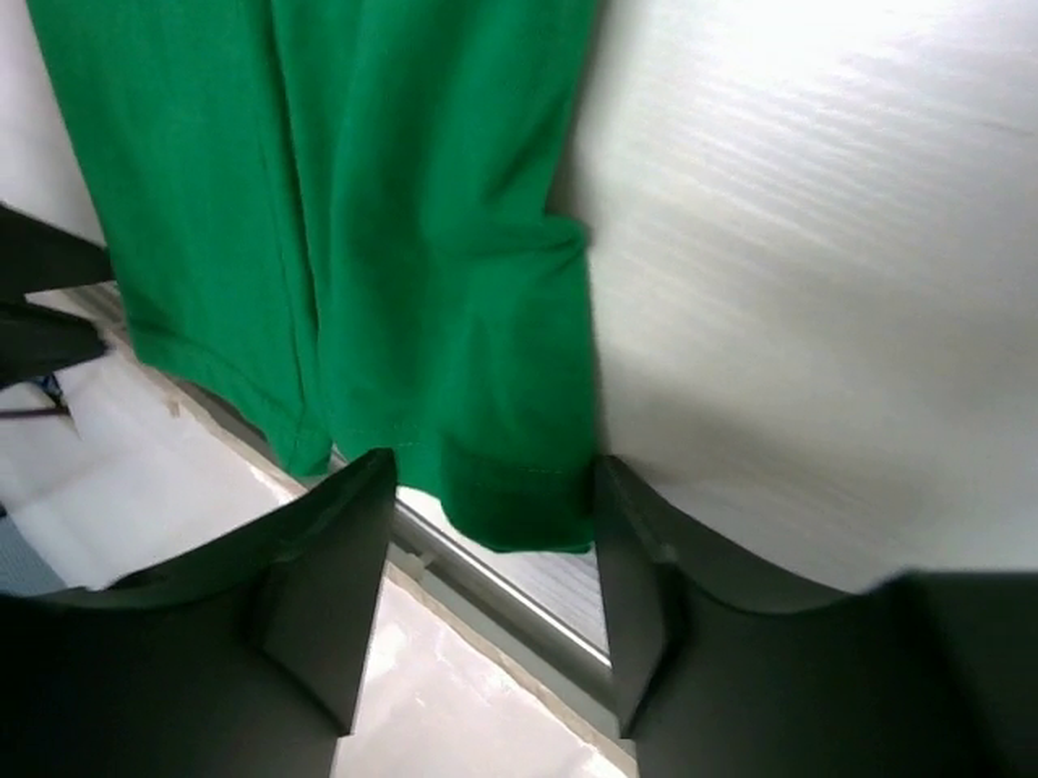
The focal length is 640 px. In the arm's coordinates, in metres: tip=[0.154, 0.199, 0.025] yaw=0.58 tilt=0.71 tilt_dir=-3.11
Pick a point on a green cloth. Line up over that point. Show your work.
Green cloth: pixel (318, 174)
Going straight down, the gripper lands at: (506, 458)
Gap right in the image ~ -0.057 m
Gap up in the image ~ 0.059 m
Image right, in the arm's axes = (cos(yaw), sin(yaw)) = (cos(0.58), sin(0.58)) = (0.836, 0.548)
Image up, in the arm's axes = (-sin(yaw), cos(yaw)) = (-0.548, 0.836)
Move = gap right * image right + gap up * image up = -0.057 * (0.836, 0.548) + 0.059 * (-0.548, 0.836) = (-0.080, 0.018) m
New position = tip + move = (0.154, 0.199) + (-0.080, 0.018) = (0.074, 0.217) m
Distance to move = sqrt((-0.080)**2 + 0.018**2) = 0.082 m
Lined up before the move (within 0.02 m)? 0.082 >= 0.02, so no
